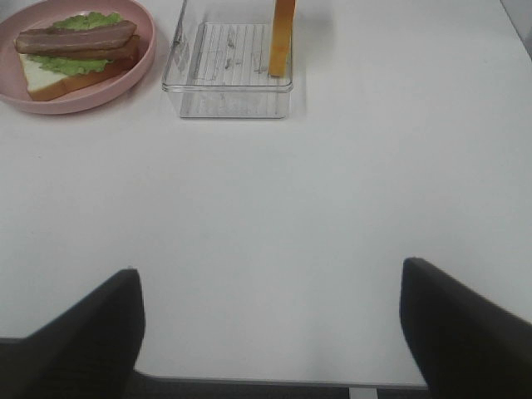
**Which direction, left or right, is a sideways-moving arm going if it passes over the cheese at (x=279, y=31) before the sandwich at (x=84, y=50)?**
left

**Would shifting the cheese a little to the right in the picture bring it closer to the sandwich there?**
no

